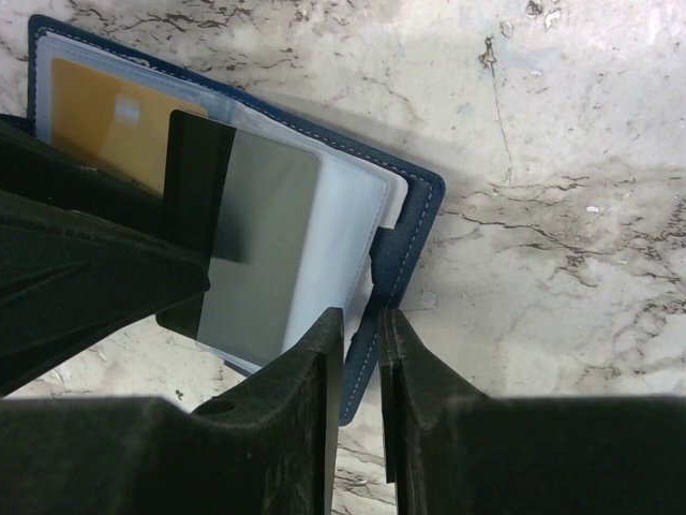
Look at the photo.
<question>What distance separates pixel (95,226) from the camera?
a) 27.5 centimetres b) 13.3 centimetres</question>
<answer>b</answer>
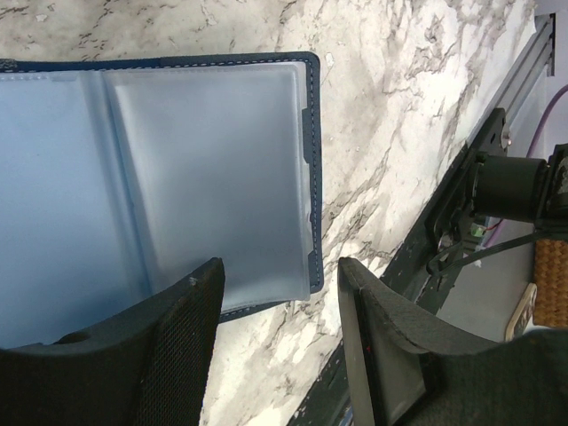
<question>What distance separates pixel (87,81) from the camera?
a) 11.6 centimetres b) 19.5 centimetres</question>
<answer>a</answer>
